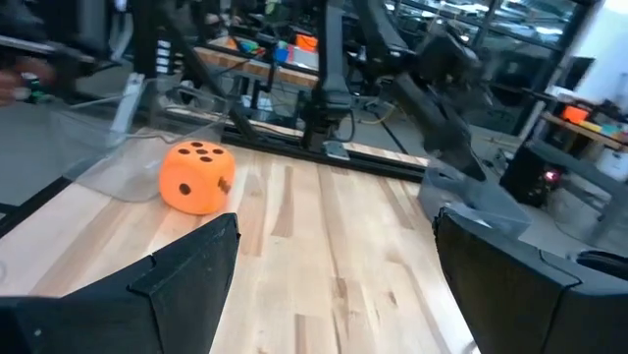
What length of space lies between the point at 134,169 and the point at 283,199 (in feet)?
0.754

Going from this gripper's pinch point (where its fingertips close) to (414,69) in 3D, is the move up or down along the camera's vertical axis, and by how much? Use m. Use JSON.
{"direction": "up", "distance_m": 0.181}

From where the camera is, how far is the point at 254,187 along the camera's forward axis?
0.557m

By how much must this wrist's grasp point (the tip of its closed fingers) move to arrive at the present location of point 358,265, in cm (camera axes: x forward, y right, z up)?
(33.5, 5.4, -10.8)

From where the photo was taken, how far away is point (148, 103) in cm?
62.7

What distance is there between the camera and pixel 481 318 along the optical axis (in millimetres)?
83

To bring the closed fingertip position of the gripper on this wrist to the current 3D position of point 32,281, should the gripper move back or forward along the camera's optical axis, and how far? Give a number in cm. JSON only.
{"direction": "forward", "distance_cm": 19.4}

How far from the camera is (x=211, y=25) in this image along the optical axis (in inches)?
74.39

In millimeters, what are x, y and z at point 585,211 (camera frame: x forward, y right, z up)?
(2973, 2563, -349)

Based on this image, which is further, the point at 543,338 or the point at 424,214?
the point at 424,214

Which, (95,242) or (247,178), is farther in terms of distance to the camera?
(247,178)

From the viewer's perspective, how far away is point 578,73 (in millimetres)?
3383

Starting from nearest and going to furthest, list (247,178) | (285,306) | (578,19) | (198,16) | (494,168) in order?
(285,306) → (247,178) → (198,16) → (494,168) → (578,19)

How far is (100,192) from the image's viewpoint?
0.442 metres

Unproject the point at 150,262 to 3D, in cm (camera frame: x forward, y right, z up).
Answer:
(7.1, -3.6, -1.9)

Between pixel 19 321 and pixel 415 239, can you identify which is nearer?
pixel 19 321

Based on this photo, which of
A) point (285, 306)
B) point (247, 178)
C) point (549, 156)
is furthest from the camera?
point (549, 156)

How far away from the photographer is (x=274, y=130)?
78.3 cm

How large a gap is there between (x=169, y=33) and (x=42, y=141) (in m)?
0.280

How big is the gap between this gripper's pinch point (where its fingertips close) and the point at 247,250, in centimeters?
33.0

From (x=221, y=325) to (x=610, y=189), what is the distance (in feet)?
11.954

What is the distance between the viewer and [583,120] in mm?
3108

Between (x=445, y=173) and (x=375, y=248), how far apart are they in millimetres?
312

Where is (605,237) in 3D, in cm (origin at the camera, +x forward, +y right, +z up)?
(285.8, 264.8, -56.6)

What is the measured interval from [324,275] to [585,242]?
3.369 metres

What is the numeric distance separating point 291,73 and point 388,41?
3.841 feet

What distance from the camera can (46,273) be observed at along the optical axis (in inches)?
12.34
